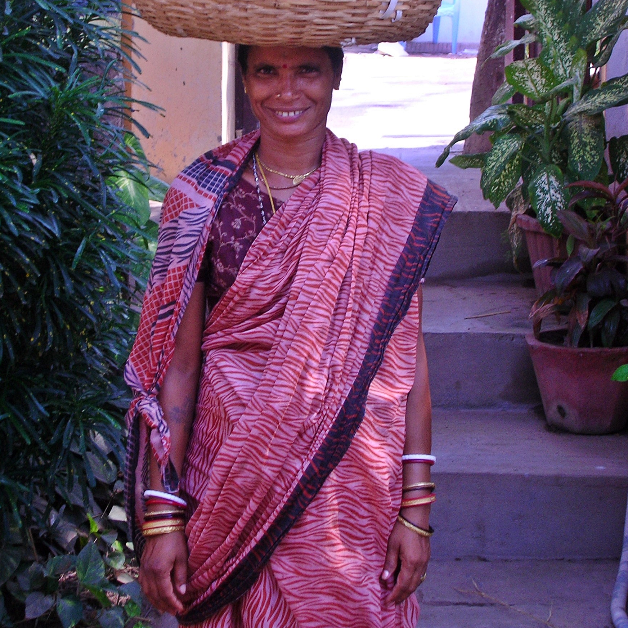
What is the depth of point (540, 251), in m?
3.96
